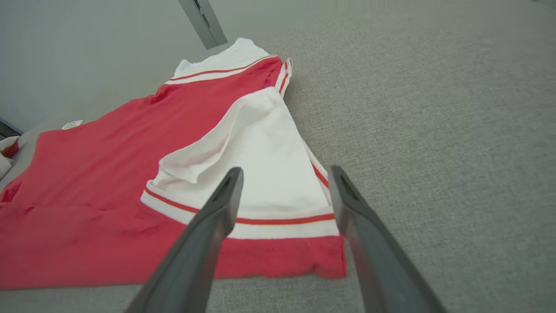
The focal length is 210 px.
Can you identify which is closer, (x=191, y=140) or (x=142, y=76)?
(x=191, y=140)

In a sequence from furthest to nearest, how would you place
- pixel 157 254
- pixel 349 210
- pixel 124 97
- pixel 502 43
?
1. pixel 124 97
2. pixel 502 43
3. pixel 157 254
4. pixel 349 210

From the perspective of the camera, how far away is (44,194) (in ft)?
0.813

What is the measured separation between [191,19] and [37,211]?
607 millimetres

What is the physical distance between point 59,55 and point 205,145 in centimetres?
88.3

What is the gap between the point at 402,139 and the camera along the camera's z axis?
0.160 meters

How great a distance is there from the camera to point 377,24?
266 millimetres

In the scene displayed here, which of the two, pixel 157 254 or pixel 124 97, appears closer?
pixel 157 254

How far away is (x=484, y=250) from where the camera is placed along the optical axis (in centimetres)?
11.4

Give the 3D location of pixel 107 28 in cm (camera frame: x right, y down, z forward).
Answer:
(-51.2, -38.2, 61.9)

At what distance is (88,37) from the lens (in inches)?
24.90

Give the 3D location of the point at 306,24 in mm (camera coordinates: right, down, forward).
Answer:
(44, -203, 329)

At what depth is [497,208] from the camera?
0.121m

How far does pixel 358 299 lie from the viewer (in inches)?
4.73

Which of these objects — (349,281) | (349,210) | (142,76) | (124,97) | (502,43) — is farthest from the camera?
(142,76)

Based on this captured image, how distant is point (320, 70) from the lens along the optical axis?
0.771 feet

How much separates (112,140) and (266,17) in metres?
0.558

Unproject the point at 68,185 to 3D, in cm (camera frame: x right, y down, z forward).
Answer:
(-24.4, 3.5, 24.1)

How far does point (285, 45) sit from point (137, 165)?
23.8cm

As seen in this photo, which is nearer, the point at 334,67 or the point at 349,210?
the point at 349,210

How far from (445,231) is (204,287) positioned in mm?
135

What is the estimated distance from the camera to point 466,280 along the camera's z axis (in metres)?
0.111

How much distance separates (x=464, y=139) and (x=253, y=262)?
0.166m
